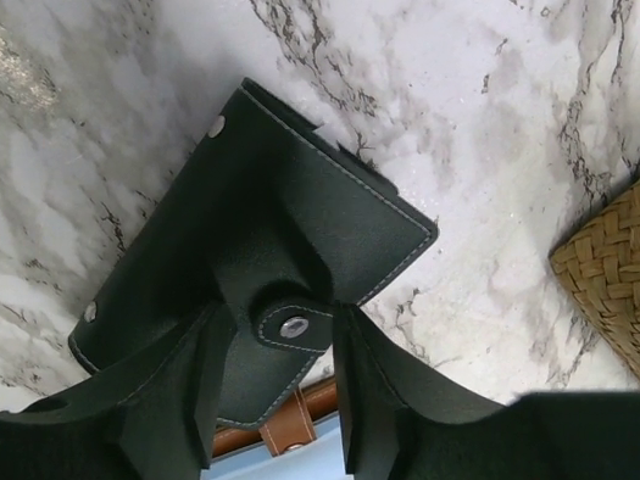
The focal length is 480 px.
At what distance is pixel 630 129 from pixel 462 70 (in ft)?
0.289

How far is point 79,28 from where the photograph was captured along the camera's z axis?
12.3 centimetres

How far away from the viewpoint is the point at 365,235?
14.2 cm

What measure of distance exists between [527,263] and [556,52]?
92 mm

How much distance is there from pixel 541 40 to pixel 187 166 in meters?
0.127

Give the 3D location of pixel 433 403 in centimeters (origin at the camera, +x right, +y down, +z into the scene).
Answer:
(1.7, 2.5, 7.2)

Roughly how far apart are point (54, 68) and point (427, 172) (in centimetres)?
12.5

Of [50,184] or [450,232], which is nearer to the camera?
[50,184]

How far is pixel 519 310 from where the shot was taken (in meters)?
0.235

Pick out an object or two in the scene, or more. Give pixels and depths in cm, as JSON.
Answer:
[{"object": "marble tabletop", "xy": [493, 100], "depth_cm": 17.2}]

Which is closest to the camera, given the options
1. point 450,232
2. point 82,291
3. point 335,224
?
point 335,224

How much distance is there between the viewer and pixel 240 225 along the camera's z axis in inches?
5.15

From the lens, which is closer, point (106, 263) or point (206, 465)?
point (206, 465)

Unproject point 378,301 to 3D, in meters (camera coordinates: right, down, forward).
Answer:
(0.025, 0.026, 0.203)

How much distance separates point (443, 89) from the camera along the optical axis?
16.4cm

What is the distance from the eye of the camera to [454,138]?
17.5 centimetres

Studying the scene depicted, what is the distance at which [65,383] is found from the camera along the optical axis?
0.175 meters

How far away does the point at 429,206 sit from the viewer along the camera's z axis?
0.613 ft
